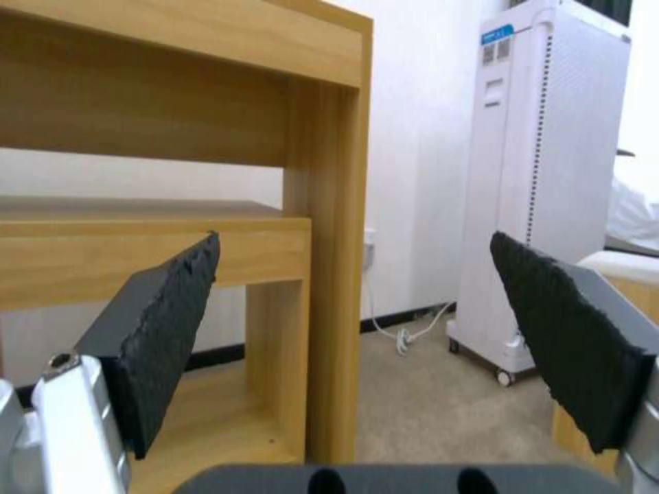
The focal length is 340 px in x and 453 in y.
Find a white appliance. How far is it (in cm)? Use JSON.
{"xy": [550, 171], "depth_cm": 111.9}
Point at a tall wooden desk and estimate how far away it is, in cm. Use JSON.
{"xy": [206, 83], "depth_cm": 78.7}
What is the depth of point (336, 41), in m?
0.602
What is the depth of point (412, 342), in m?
1.527
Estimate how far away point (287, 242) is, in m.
0.662
